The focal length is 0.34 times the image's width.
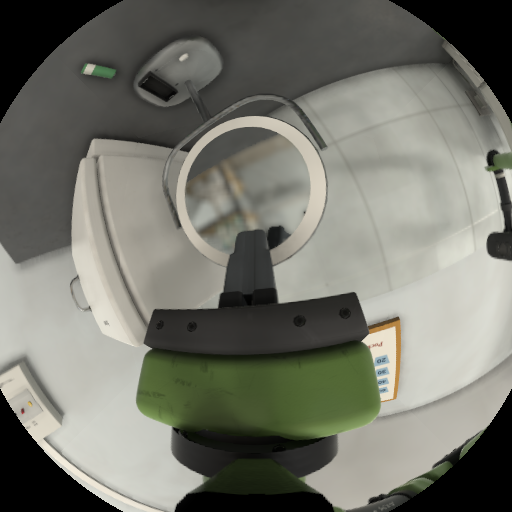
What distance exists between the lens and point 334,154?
0.306 metres

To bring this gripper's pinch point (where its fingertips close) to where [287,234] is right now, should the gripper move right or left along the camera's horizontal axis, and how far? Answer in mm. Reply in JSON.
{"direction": "right", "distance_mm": 29}

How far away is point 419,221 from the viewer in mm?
258

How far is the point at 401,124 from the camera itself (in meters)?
0.209

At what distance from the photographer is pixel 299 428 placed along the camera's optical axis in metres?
0.032

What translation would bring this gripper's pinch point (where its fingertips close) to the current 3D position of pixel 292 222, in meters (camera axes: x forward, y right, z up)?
(0.021, 0.033, 0.026)

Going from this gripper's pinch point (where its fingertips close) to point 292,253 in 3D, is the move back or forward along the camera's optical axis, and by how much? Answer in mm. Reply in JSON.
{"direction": "forward", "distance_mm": 27}

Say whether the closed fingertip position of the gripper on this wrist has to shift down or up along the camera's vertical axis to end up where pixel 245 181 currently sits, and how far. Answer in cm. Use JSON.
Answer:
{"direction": "up", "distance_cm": 6.7}

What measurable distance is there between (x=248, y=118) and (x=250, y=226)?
0.116 metres

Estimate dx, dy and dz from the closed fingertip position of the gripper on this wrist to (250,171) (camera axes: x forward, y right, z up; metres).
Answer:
(0.021, -0.005, 0.076)

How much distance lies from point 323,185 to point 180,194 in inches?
6.08

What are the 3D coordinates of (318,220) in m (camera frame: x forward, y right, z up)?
(0.145, 0.055, 0.031)

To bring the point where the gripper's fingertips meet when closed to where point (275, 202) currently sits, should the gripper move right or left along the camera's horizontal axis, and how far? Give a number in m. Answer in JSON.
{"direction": "right", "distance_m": 0.018}

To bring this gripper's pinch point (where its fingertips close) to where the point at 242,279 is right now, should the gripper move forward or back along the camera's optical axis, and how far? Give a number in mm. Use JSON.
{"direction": "back", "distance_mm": 43}

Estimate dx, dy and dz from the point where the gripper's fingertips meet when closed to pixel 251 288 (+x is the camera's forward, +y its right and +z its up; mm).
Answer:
(-48, -2, -20)

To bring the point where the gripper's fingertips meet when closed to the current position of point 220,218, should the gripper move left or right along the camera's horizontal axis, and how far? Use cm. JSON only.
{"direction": "left", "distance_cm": 3.6}

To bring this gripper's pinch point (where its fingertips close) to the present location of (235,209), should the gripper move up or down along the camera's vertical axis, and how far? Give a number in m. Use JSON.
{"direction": "up", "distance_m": 0.041}

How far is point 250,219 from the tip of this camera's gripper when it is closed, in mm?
44

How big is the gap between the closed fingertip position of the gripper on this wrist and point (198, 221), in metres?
0.086

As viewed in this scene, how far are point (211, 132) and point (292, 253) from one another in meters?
0.158
